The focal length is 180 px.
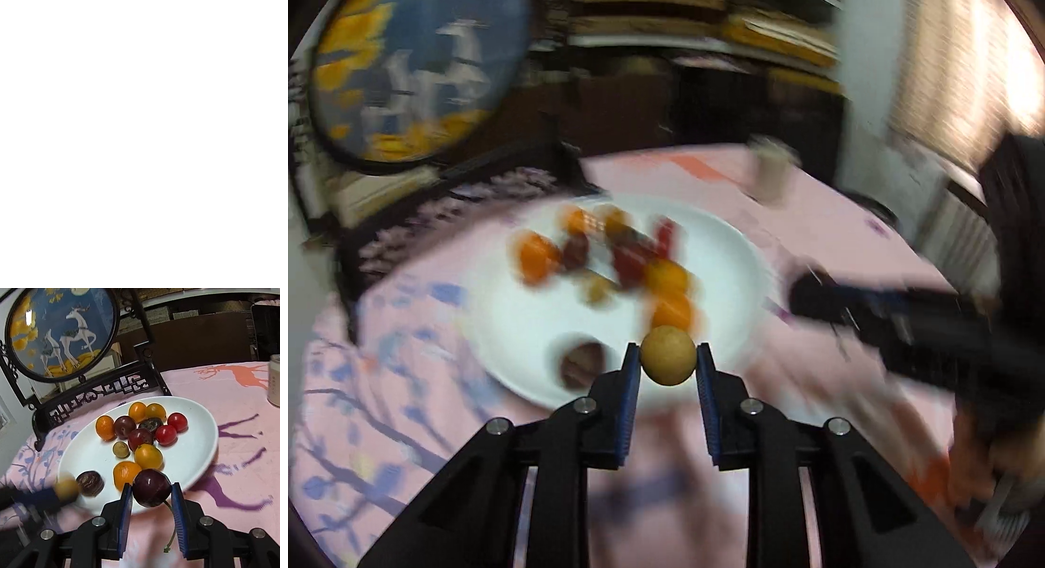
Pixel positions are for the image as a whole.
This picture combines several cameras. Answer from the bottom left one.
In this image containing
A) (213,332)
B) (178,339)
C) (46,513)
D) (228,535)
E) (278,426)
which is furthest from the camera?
(178,339)

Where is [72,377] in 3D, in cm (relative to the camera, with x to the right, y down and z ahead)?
(-17.5, -13.2, 41.4)

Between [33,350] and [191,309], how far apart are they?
0.963 m

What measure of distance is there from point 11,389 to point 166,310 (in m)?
1.219

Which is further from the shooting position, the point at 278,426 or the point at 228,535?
the point at 278,426

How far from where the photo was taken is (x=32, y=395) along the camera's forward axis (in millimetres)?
430

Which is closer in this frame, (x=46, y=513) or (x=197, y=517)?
(x=197, y=517)

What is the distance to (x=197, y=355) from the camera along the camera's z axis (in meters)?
0.974

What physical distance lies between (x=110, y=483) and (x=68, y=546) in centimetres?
18.0

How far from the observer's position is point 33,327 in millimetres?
326

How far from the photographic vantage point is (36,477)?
0.331 meters

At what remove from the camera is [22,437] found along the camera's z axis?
1140 mm

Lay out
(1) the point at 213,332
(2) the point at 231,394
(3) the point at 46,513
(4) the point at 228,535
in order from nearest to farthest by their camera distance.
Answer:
(4) the point at 228,535 < (3) the point at 46,513 < (2) the point at 231,394 < (1) the point at 213,332

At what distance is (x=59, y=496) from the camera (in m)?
0.135

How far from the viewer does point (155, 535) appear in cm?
16.3

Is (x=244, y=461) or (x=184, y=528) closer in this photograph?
(x=184, y=528)

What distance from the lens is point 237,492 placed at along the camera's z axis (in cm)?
16.7

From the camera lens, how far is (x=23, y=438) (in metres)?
1.147

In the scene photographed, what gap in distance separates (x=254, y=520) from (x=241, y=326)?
1.033m

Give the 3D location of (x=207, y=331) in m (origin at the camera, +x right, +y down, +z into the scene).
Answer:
(0.380, -0.581, 0.866)

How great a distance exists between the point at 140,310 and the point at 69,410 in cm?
32.4

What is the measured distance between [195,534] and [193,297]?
1.184 metres

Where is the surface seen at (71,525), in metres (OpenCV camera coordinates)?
(-0.100, 0.134, 0.206)
